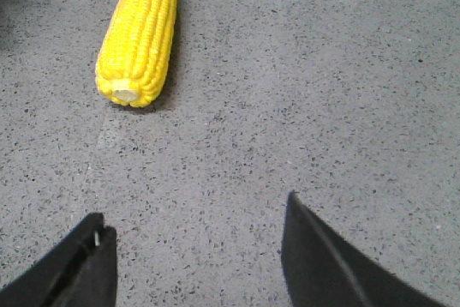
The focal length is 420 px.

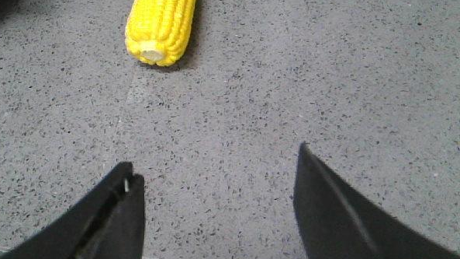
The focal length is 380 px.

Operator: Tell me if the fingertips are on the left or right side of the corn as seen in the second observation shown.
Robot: right
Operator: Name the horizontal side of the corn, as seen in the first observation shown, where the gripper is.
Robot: right
